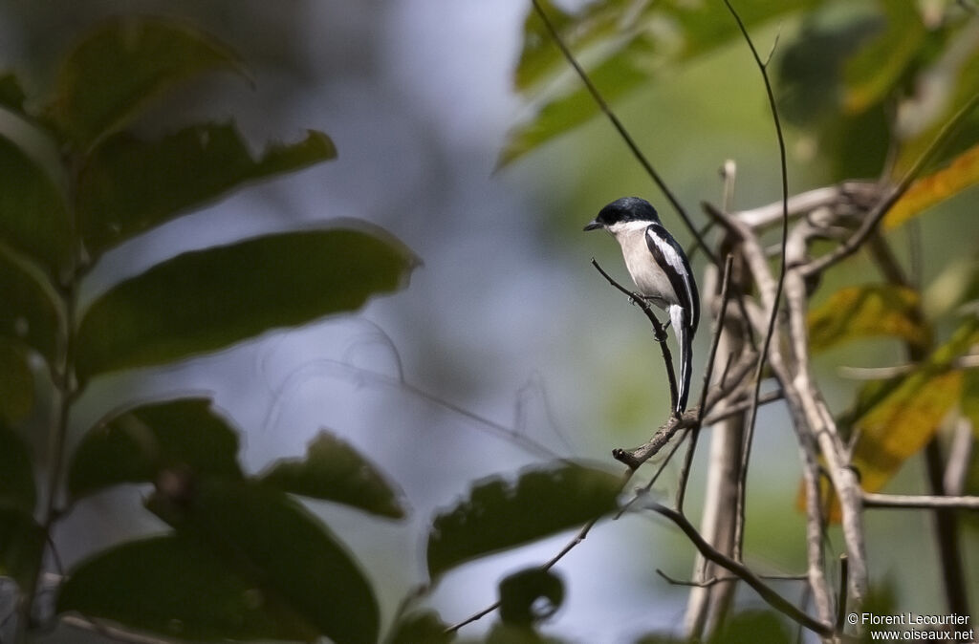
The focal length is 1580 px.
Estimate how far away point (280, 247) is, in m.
0.845
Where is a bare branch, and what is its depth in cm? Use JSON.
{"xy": [706, 386], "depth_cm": 78.7}
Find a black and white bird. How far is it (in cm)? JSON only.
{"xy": [657, 273], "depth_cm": 82.4}
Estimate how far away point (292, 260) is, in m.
0.847
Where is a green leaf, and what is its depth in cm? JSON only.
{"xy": [235, 295], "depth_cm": 84.7}
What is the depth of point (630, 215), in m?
0.872
